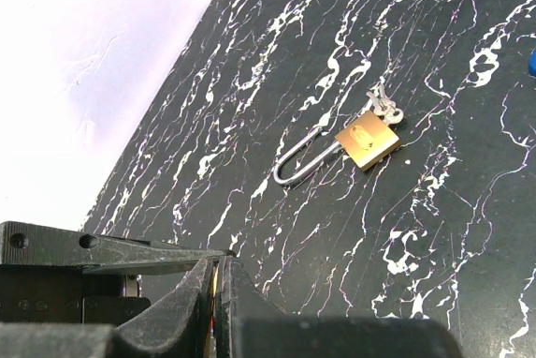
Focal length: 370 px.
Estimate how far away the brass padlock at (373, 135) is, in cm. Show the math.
True size ≈ 4.6 cm
Endpoints: (349, 155), (387, 125)
Size in the image = √((387 − 349)² + (155 − 125)²) = 48 px
Distance from the camera = focal length × true size / size in the image = 370 × 4.6 / 48 = 35.5 cm
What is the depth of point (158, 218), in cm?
55.5
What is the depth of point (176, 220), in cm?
52.8
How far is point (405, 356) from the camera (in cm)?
3.2
